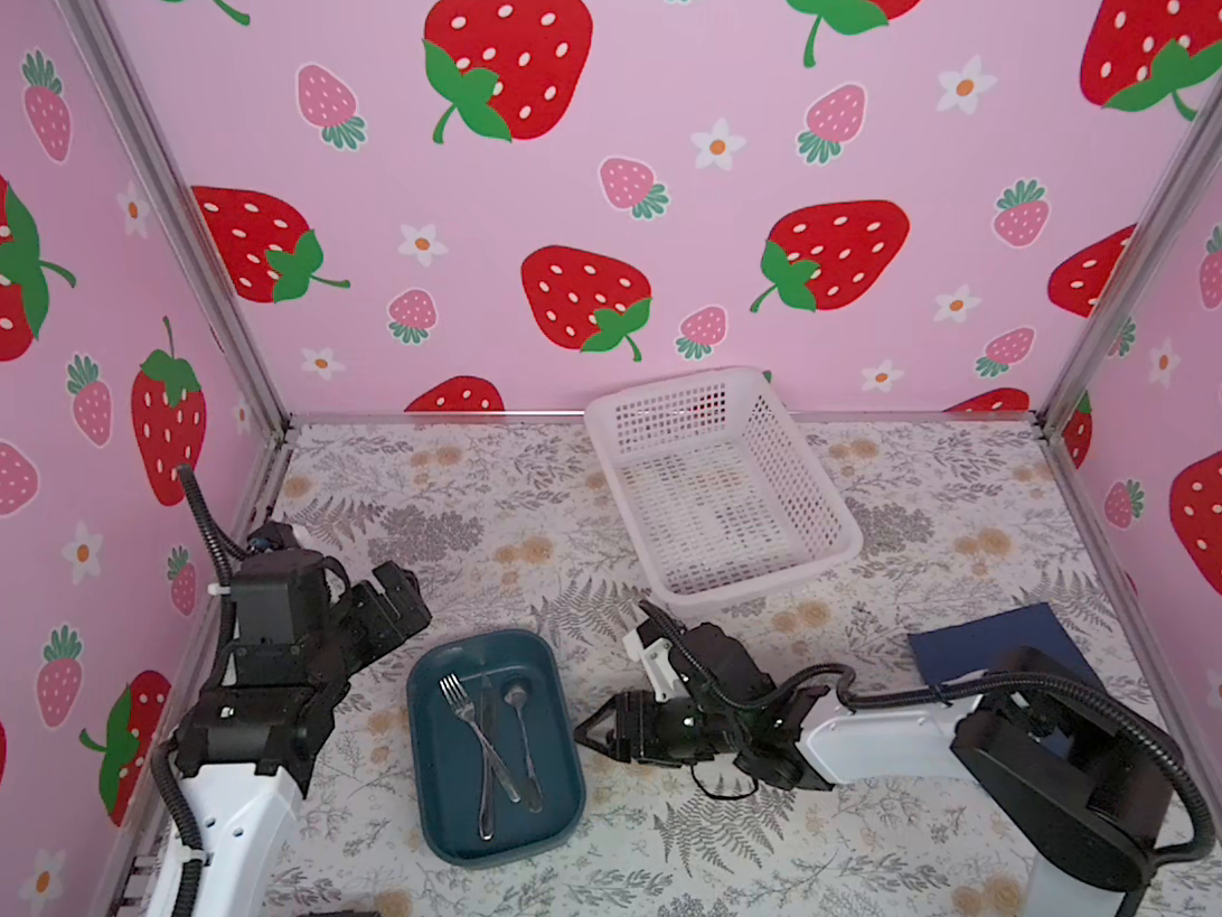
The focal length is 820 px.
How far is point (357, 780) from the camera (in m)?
0.893
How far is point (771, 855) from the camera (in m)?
0.842
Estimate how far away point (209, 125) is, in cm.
93.4
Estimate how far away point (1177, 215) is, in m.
0.990
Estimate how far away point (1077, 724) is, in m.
0.541
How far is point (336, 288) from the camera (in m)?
1.106
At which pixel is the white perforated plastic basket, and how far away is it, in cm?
(721, 497), 113.8 cm
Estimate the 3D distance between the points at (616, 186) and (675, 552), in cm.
46.7
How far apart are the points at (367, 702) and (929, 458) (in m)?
0.843
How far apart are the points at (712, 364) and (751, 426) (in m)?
0.109
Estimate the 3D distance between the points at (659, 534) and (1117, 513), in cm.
63.9
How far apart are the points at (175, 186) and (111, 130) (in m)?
0.082
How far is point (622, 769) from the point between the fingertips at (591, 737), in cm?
6.3
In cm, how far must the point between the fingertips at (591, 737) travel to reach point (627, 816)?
9.3
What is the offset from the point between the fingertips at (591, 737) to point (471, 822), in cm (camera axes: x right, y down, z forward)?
-12.6, 8.7, -0.8
